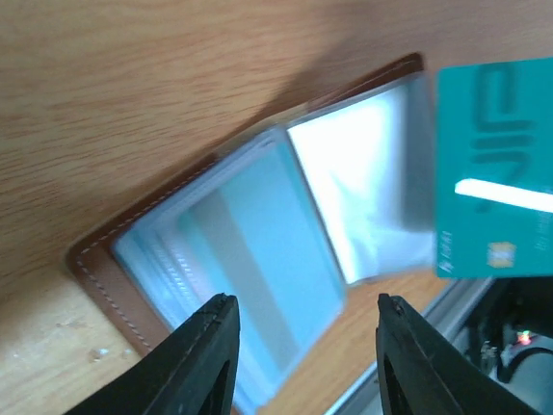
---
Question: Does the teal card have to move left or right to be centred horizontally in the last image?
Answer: left

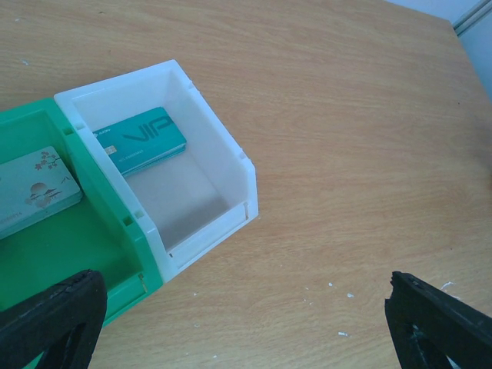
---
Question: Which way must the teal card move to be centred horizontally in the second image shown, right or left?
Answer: right

